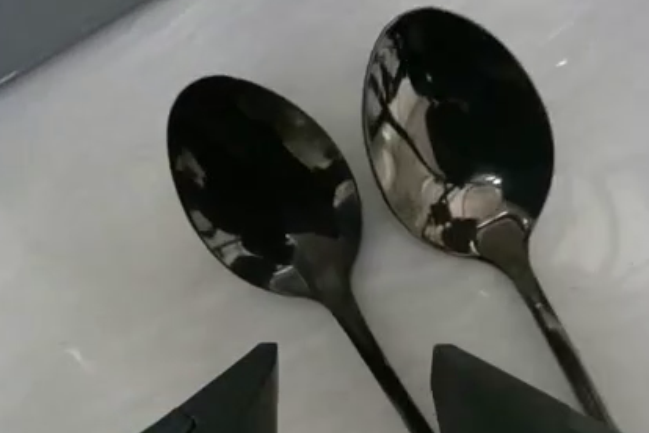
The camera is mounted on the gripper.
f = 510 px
[request] Left/right offset of the silver-bowled spoon seen at column 455, row 115 with respect to the end effector? Answer in centimeters. A rough figure will do.
[reply] right: 2 cm
[request] What is the current distance between the fingertips and the glossy black spoon seen at column 261, row 168? Answer in centimeters. A rough figure will do.
[reply] 5 cm
[request] Tell me the up/down offset of the silver-bowled spoon seen at column 455, row 115 relative to the end effector's line of sight in the wrist image. Answer in centimeters. A rough figure will do.
[reply] up: 5 cm
